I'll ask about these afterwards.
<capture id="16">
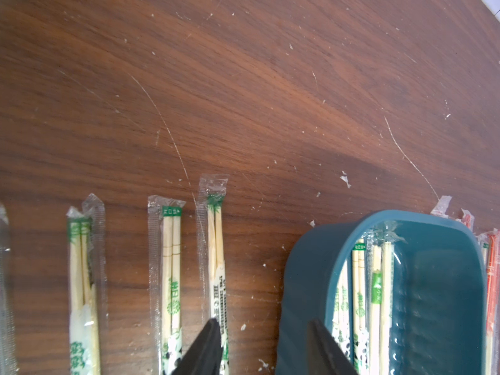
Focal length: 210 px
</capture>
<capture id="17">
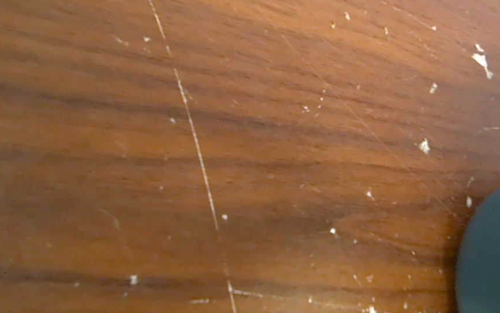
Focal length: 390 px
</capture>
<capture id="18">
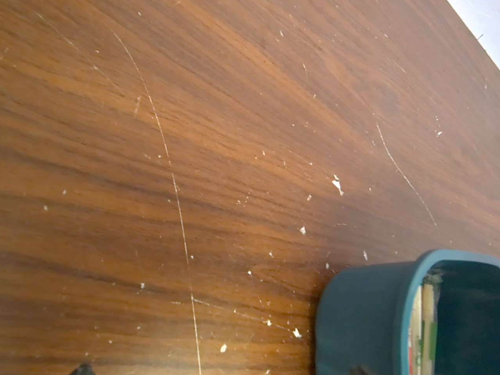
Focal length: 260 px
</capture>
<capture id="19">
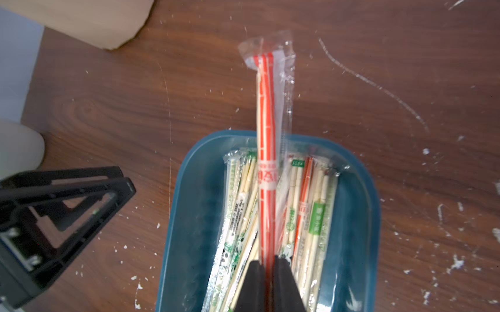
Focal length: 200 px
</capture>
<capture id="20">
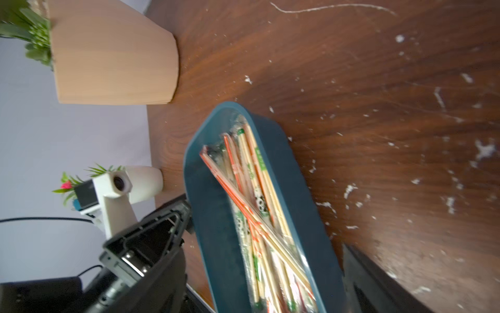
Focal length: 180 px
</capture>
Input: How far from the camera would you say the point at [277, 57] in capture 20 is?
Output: Around 0.222 meters.
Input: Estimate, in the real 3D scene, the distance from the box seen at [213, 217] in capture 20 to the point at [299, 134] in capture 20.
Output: Around 0.157 meters.
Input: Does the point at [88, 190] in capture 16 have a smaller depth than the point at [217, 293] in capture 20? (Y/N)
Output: Y.
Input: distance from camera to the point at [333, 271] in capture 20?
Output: Around 0.151 meters.
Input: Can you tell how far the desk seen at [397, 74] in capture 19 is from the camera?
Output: Around 0.203 meters.
